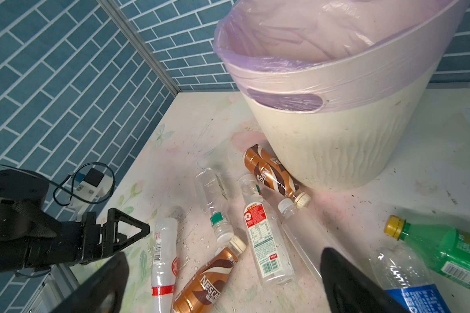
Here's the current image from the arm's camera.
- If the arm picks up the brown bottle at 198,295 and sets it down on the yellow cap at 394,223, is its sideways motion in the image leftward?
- No.
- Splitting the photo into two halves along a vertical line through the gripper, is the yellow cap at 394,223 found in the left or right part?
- Right.
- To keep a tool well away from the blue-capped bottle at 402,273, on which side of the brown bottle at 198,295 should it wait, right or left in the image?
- Left.
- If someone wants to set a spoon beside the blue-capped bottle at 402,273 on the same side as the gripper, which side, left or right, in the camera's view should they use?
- Left.
